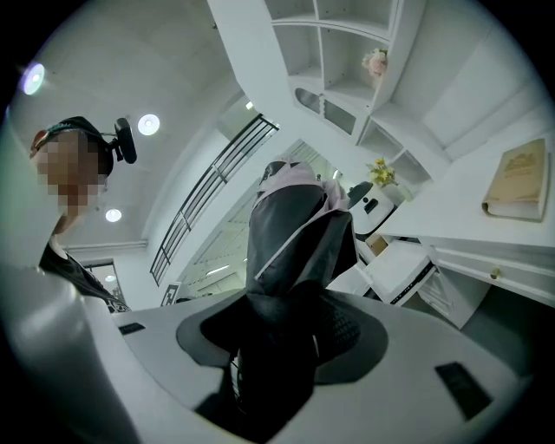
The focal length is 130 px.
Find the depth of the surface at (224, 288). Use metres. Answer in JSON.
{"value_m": 5.505}
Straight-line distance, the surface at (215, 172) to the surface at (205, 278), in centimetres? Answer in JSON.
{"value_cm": 411.3}
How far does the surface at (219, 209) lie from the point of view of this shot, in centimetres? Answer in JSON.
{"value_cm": 256.6}
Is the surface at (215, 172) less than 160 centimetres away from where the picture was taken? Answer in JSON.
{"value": false}
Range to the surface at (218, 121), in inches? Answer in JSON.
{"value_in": 124.7}
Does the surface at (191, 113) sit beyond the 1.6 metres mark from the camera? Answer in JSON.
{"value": true}
